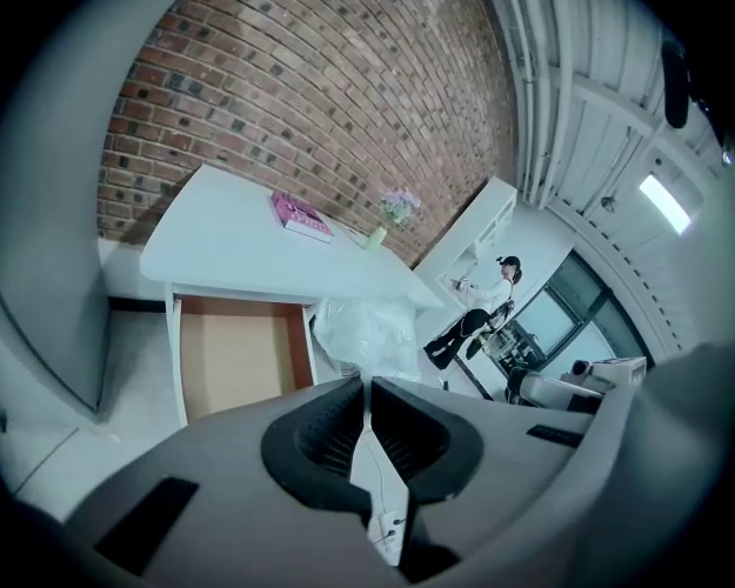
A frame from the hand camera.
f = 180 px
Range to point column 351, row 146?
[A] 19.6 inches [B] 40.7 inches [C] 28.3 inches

[C] 28.3 inches

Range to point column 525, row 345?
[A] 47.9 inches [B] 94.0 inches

[B] 94.0 inches

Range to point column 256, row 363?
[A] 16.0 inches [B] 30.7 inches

[A] 16.0 inches

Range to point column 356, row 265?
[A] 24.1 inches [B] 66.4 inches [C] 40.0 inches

[A] 24.1 inches

